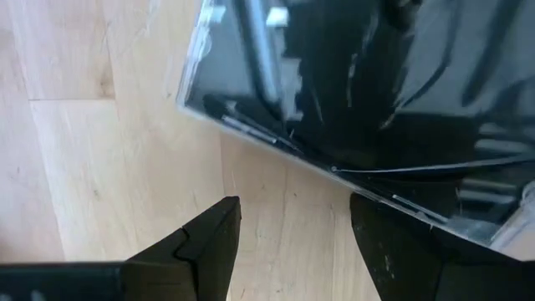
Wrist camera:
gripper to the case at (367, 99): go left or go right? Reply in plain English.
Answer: The case at (367, 99) is positioned to the gripper's right.
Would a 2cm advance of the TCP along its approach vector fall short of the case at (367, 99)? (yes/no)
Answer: no
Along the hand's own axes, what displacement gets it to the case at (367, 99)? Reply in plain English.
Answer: The hand-frame displacement from the fingertips to the case at (367, 99) is 2.7cm right, 3.9cm up and 0.8cm forward.
